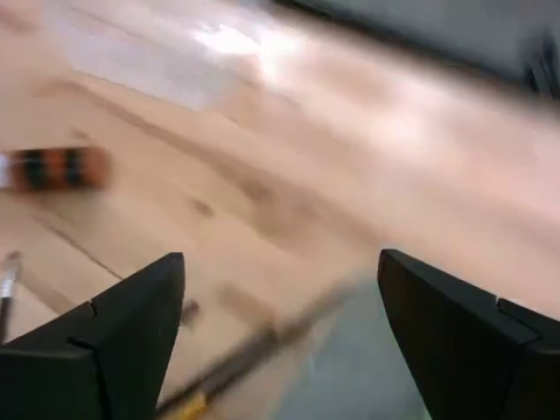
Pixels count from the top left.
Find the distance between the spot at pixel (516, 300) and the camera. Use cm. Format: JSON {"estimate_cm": 28.5}
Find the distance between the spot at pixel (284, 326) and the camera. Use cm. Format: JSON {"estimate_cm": 26.6}
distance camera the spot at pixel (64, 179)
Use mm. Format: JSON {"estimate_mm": 301}
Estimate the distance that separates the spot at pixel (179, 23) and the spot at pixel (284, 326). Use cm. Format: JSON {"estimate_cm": 35.7}
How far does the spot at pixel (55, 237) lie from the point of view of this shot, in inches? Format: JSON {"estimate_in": 11.8}
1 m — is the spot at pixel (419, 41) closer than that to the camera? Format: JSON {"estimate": true}
